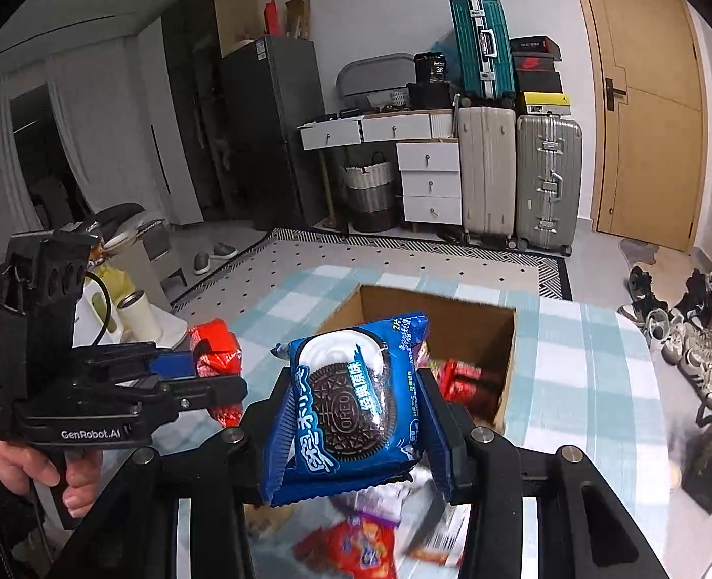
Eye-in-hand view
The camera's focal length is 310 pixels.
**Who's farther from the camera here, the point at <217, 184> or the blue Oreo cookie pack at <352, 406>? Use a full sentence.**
Seen from the camera, of the point at <217, 184> and the blue Oreo cookie pack at <352, 406> the further one is the point at <217, 184>.

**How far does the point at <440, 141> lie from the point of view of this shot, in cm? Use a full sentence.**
Seen from the camera, the point at <440, 141> lies at a depth of 169.3 centimeters.

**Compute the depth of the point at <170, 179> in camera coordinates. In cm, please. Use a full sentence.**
Measured from the camera, the point at <170, 179> is 287.6 centimeters away.

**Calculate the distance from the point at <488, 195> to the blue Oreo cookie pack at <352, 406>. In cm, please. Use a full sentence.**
The actual distance between the point at <488, 195> and the blue Oreo cookie pack at <352, 406> is close to 191.3 centimeters.

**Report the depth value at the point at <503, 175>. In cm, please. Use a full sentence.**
The range from the camera to the point at <503, 175> is 160.7 centimeters.

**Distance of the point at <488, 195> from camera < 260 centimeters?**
Yes

